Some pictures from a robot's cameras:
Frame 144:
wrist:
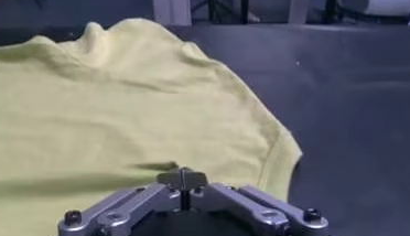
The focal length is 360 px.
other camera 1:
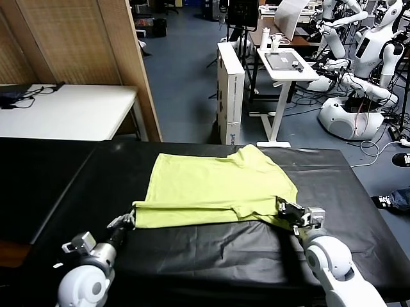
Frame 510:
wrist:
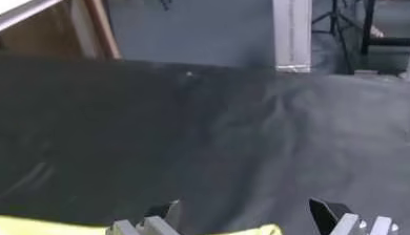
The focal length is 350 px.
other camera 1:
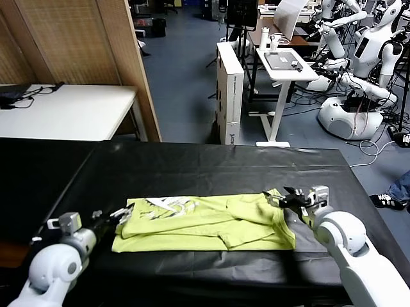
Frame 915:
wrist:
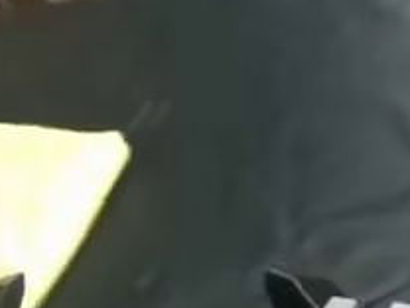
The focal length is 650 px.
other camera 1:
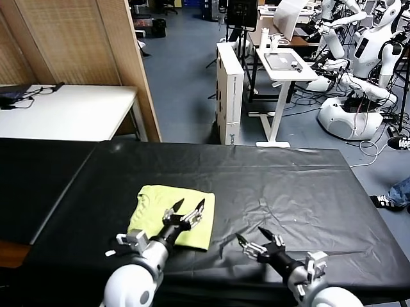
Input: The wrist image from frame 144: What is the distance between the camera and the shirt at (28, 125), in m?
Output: 0.302 m
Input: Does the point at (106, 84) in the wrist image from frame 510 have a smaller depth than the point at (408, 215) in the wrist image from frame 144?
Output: no
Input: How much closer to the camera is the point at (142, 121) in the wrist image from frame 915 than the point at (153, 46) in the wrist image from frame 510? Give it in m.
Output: 2.147 m
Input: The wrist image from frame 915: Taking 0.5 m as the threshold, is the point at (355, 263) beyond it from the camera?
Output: no
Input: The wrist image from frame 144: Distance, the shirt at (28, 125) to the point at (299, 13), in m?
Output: 1.253 m
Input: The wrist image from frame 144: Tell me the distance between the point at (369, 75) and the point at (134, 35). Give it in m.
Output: 0.263 m
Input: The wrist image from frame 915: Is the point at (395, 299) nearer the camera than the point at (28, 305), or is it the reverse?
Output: the point at (395, 299)
